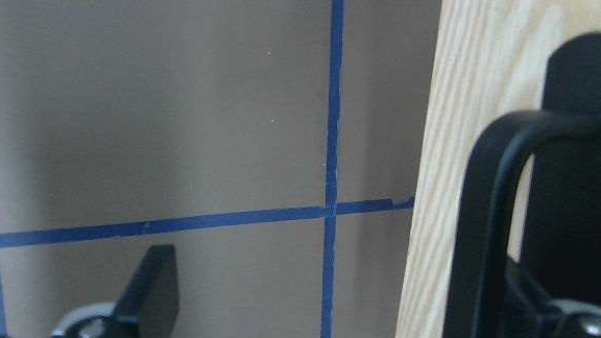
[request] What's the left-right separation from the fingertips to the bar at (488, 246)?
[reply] Estimate: 41 mm to the right.
